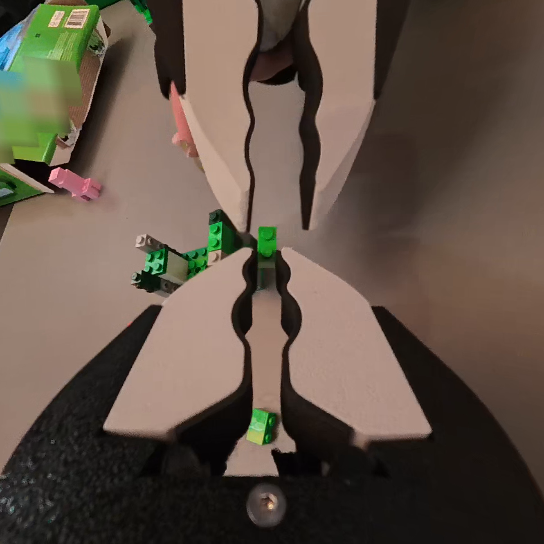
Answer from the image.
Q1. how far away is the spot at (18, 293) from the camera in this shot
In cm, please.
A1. Approximately 34.0 centimetres

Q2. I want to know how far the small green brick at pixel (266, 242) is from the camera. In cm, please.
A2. Approximately 13.9 centimetres

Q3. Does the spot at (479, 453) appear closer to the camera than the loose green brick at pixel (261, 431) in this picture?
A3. Yes

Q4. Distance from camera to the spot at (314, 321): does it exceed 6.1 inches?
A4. No

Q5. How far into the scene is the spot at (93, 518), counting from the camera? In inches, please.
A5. Approximately 1.8 inches

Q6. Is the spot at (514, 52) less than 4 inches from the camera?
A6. No

